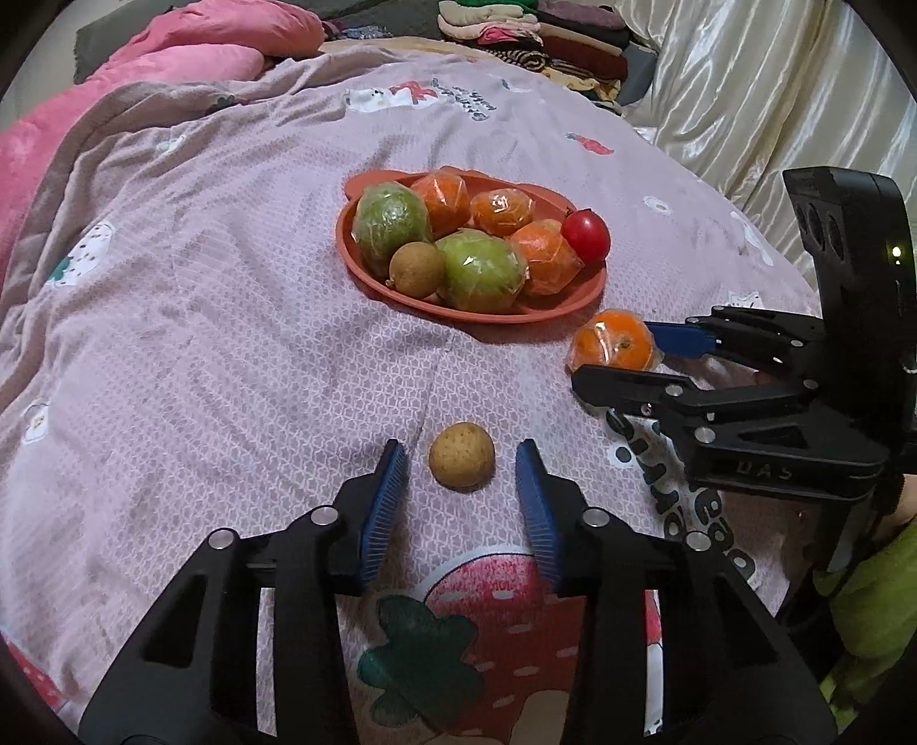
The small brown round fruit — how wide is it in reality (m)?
Just about 0.025 m.
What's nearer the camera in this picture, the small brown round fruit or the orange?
Closer: the small brown round fruit
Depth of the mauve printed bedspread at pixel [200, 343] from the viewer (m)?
The mauve printed bedspread sits about 0.130 m away.
